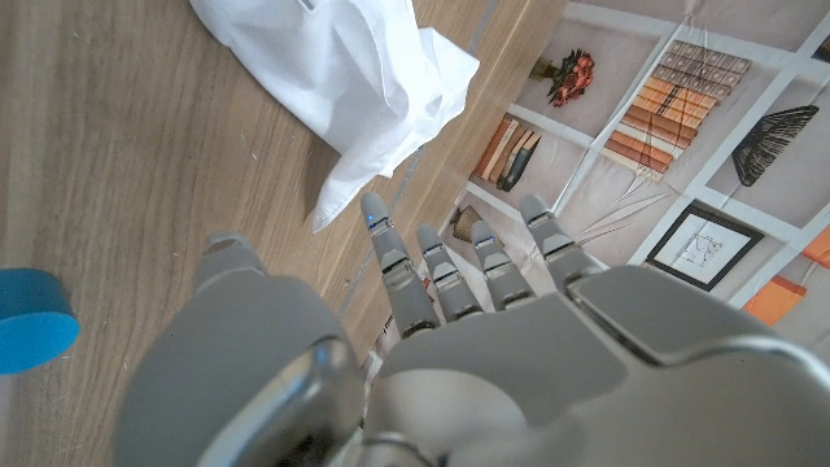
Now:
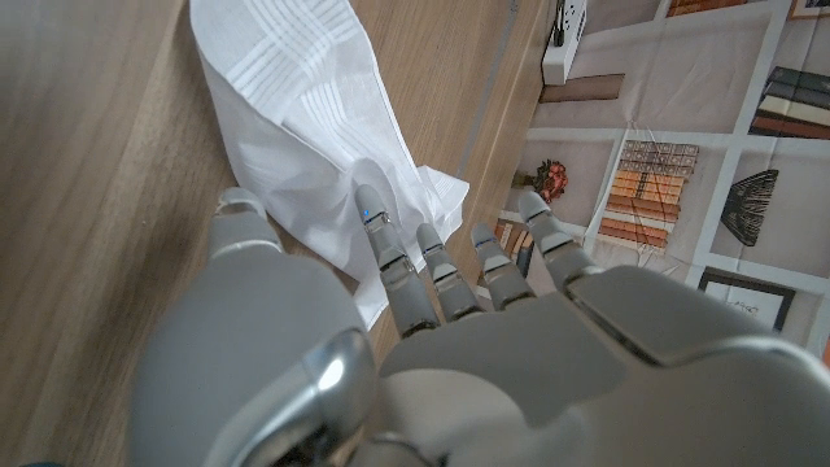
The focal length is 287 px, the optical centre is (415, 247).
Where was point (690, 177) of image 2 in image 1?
[724, 99]
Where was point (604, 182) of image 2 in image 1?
[631, 89]
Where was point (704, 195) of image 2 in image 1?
[729, 123]
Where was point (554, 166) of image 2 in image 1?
[582, 59]
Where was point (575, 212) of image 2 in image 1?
[588, 119]
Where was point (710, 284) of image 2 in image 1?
[690, 216]
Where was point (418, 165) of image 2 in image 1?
[421, 26]
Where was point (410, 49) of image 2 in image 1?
out of view
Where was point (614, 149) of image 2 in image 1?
[656, 49]
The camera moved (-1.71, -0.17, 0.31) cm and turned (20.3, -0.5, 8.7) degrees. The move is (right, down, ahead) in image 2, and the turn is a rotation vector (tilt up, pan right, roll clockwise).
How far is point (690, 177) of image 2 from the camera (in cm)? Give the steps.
Match in image 1: (724, 99)
Lens distortion: small, but non-square pixels can throw off triangulation
Depth ≈ 49.9 cm
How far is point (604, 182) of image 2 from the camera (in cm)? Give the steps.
Match in image 1: (631, 89)
Lens distortion: small, but non-square pixels can throw off triangulation
Depth ≈ 56.8 cm
